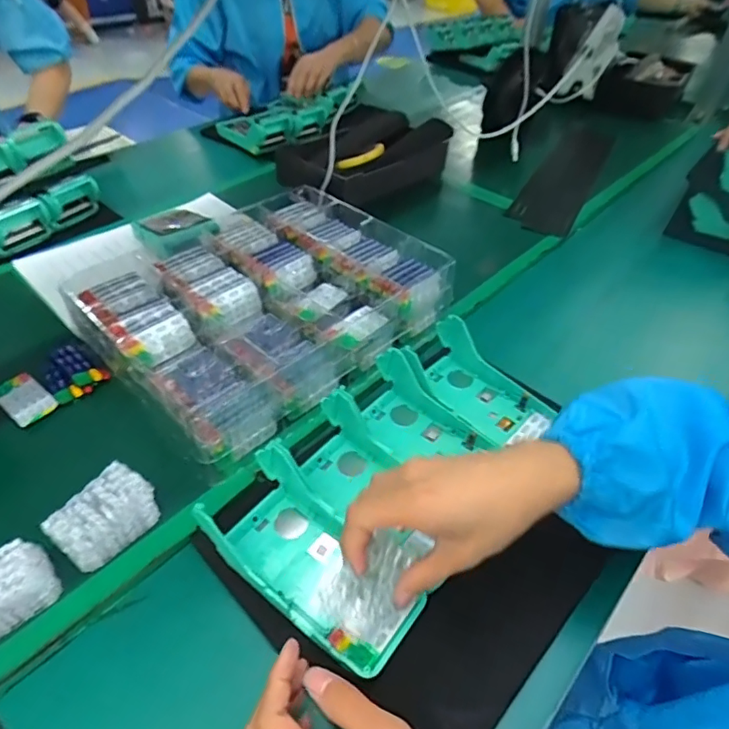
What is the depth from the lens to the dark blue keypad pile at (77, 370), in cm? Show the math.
Edge pixels: (48, 391), (93, 355)
Actual size across the line of sight ≈ 5.9 cm
Apparent size = sqrt((93 - 48)^2 + (391 - 355)^2) = 58 px
Focal length ≈ 510 px
Depth = focal length * actual size / apparent size = 510 * 5.9 / 58 = 51.9 cm
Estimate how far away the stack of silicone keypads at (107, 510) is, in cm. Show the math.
Edge pixels: (63, 553), (148, 481)
Actual size across the line of sight ≈ 8.7 cm
Apparent size = sqrt((148 - 63)^2 + (553 - 481)^2) = 111 px
Depth = focal length * actual size / apparent size = 510 * 8.7 / 111 = 40.0 cm
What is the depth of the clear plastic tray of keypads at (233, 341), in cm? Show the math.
Edge pixels: (183, 446), (451, 257)
Actual size across the line of sight ≈ 37.2 cm
Apparent size = sqrt((451 - 183)^2 + (446 - 257)^2) = 328 px
Depth = focal length * actual size / apparent size = 510 * 37.2 / 328 = 57.8 cm
